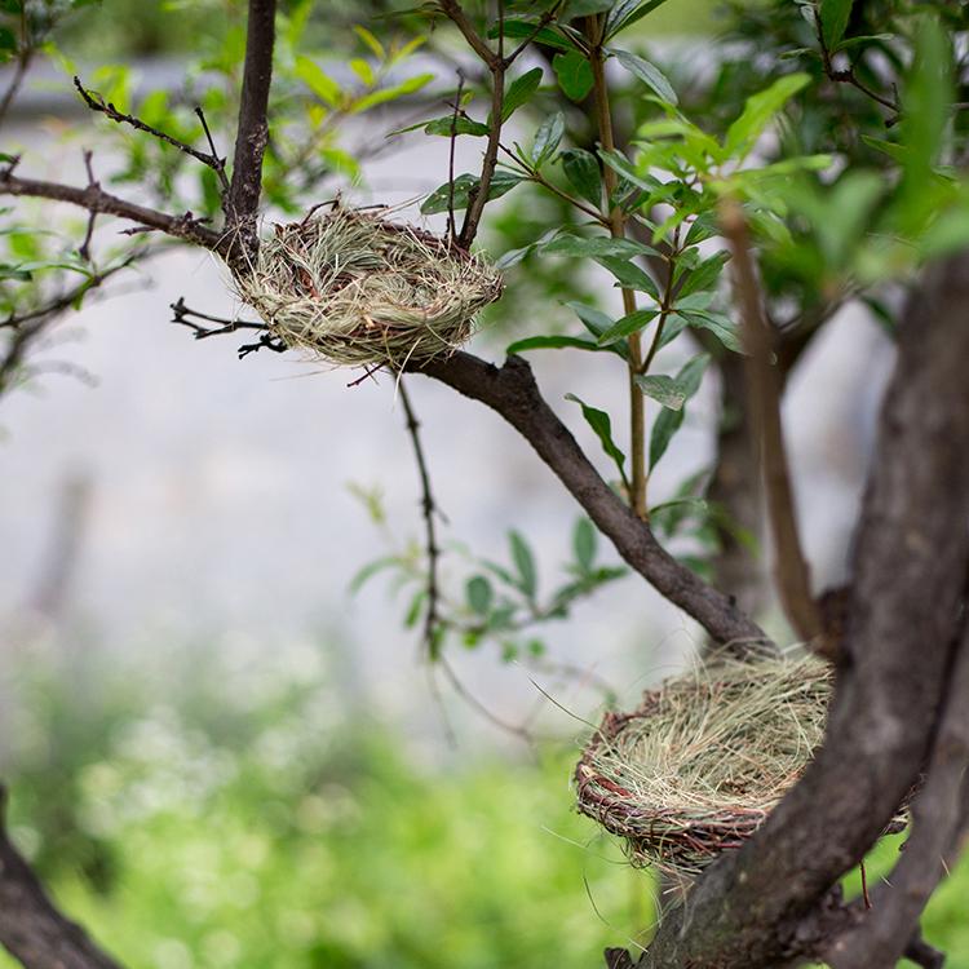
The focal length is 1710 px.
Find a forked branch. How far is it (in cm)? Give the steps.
Pixel: (596, 492)
Opposite edges: (459, 353), (748, 650)
Apparent span = sqrt((748 - 459)**2 + (650 - 353)**2) = 414 px
True span ~ 19.5 cm
Depth = focal length * true span / apparent span = 1710 * 19.5 / 414 = 80.5 cm
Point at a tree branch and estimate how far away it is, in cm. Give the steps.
Pixel: (771, 432)
Opposite edges: (733, 203), (806, 641)
Apparent span = sqrt((806 - 733)**2 + (641 - 203)**2) = 444 px
True span ~ 16.4 cm
Depth = focal length * true span / apparent span = 1710 * 16.4 / 444 = 63.2 cm
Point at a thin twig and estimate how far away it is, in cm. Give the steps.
Pixel: (628, 293)
Opposite edges: (593, 14), (644, 518)
Apparent span = sqrt((644 - 593)**2 + (518 - 14)**2) = 507 px
True span ~ 24.0 cm
Depth = focal length * true span / apparent span = 1710 * 24.0 / 507 = 80.9 cm
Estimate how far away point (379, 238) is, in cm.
80.2
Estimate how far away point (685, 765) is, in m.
0.79
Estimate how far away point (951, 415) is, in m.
0.55
